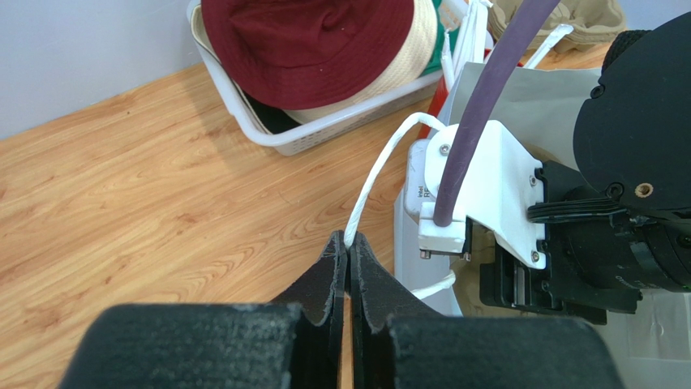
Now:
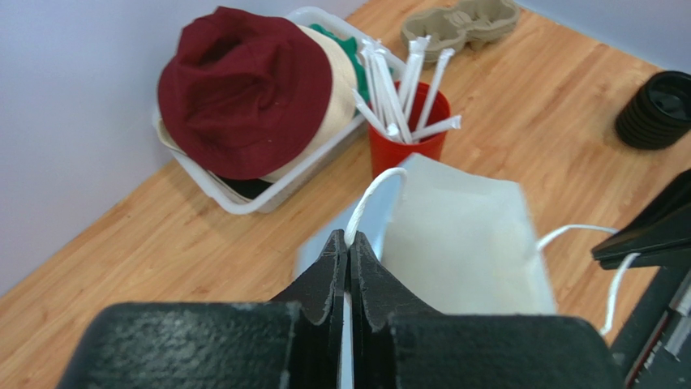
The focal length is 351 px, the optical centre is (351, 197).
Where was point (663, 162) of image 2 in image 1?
out of view
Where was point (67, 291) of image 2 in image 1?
[35, 173]
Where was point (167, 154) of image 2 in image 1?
[194, 55]
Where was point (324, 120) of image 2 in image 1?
[388, 68]
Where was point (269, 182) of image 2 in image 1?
[298, 122]
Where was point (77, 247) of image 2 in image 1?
[60, 128]
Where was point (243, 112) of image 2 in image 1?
[302, 25]
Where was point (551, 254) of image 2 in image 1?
hidden
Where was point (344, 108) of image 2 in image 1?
[412, 62]
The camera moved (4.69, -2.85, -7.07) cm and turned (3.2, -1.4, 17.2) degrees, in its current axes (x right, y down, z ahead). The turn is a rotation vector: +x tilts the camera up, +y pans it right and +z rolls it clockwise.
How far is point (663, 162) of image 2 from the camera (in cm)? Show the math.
Same point in image 1: out of view, so can't triangulate
Depth by eye ≈ 54.2 cm
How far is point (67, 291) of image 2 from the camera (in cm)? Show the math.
Same point in image 1: (35, 173)
Lens distortion: small
Without the rotation = (35, 173) rotated by (-3.2, 1.4, -17.2) degrees = (58, 284)
Parallax in x = 58 − 67 = -9 px, too small to triangulate
Depth by eye ≈ 54.7 cm
